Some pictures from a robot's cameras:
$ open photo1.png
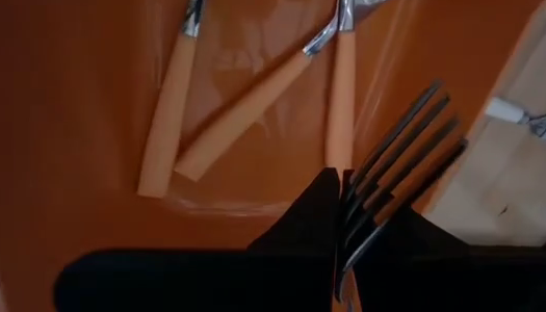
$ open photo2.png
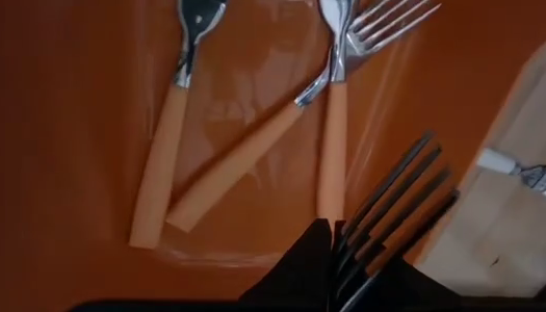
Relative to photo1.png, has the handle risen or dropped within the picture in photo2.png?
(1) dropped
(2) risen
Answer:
(1) dropped
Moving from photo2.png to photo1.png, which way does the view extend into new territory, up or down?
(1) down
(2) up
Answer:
(1) down
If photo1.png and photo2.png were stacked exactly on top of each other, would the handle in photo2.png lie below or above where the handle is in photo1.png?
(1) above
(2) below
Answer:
(2) below
